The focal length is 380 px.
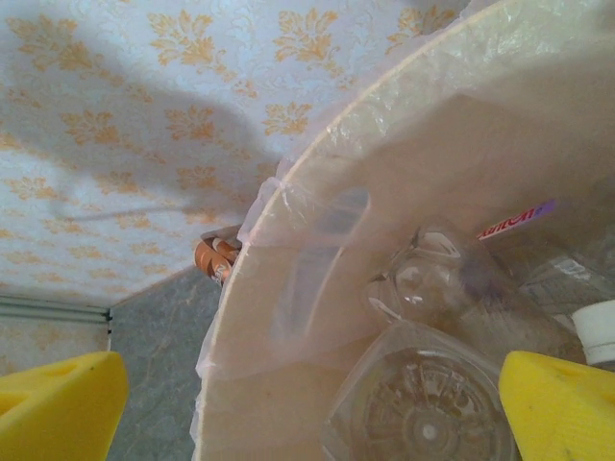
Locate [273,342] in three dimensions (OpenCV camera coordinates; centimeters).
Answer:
(-1.7, 5.2, 16.8)

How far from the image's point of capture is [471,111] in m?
0.15

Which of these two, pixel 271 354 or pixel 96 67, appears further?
pixel 96 67

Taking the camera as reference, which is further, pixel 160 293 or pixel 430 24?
pixel 160 293

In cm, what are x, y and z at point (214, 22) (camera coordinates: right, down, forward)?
(-7.2, -15.3, 27.7)

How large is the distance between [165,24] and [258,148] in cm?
16.2

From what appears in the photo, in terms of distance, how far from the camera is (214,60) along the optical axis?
0.31 metres

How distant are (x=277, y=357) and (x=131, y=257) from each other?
0.55m

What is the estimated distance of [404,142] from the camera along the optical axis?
155 millimetres

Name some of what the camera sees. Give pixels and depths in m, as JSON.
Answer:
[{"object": "white cap", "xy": [598, 331], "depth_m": 0.140}]

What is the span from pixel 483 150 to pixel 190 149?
31.9cm

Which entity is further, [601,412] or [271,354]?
[271,354]

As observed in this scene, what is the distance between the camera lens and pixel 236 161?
1.418 ft

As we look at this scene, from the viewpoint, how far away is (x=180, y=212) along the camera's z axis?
518 mm

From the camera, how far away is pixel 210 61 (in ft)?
1.01

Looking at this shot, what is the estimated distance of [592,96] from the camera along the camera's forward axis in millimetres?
136

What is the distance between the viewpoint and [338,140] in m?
0.15

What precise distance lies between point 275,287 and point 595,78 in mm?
143
